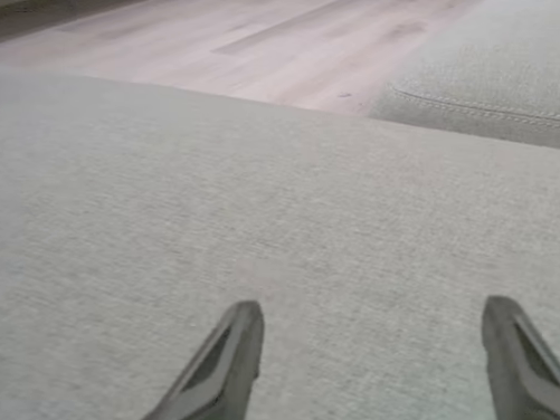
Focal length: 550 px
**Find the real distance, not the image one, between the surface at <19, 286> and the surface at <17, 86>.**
27.1 centimetres

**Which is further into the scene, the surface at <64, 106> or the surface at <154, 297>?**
the surface at <64, 106>

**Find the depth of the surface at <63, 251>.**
22.6 centimetres

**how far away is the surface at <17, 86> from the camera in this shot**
43.7 centimetres

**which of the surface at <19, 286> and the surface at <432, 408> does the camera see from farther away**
the surface at <19, 286>

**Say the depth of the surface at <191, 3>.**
245.3 centimetres

